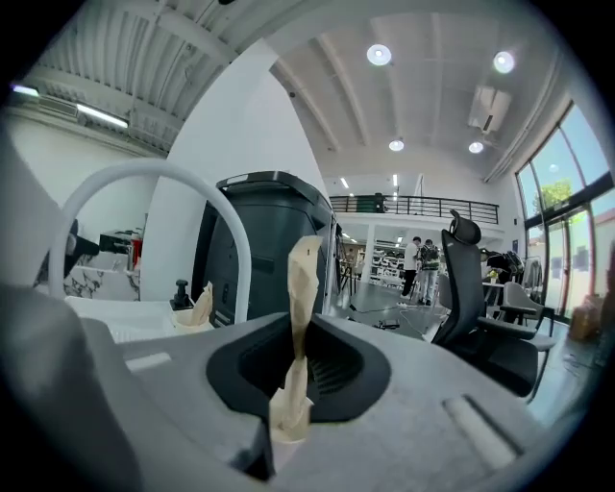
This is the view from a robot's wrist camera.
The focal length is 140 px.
Which is nearest the camera out of the point at [178, 264] and the toothbrush at [300, 316]? -> The toothbrush at [300, 316]
camera to the point at [337, 109] distance pls
[centimetres] A rough figure will do. Say it as you would aloud. -> Three hundred ninety-one centimetres
What's the difference between how far the point at [344, 115] is and how far the point at [241, 201] is from the camera, in centimetres? A rough figure will do. Say it as you would aloud. -> Three hundred fifty-five centimetres
Which one is closer to the lens, the point at [405, 260] or the point at [349, 183], in this image? -> The point at [405, 260]
If I'm looking through this camera, how far away is the point at [354, 196], in centimetres? A rough figure will do. Say it as you would aloud. -> Five hundred sixty-four centimetres
